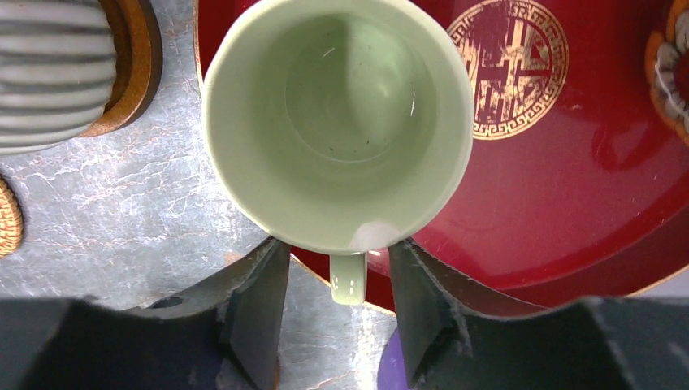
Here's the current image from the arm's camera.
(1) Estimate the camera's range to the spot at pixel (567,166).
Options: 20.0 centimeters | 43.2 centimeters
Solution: 20.0 centimeters
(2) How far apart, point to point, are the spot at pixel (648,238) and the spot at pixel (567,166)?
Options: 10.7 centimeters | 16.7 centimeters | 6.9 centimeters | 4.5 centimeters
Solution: 6.9 centimeters
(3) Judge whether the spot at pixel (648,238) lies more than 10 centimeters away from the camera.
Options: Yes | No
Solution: Yes
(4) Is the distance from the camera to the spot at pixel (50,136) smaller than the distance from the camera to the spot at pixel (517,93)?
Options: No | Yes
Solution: Yes
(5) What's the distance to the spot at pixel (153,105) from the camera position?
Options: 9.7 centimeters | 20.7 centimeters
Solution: 20.7 centimeters
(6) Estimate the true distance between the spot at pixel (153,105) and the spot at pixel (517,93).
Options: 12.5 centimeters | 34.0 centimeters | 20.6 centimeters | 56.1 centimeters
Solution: 20.6 centimeters
